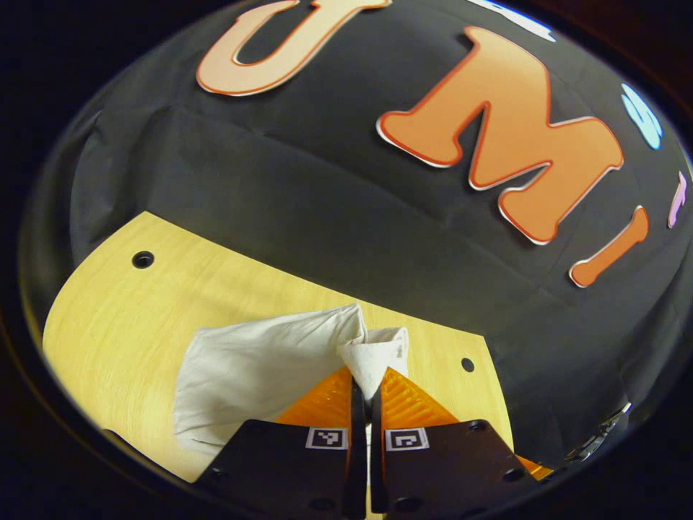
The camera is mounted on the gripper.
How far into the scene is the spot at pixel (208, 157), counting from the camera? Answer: 333 mm.
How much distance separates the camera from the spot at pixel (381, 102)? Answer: 232 mm.
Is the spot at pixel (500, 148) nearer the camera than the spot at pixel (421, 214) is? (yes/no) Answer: Yes.
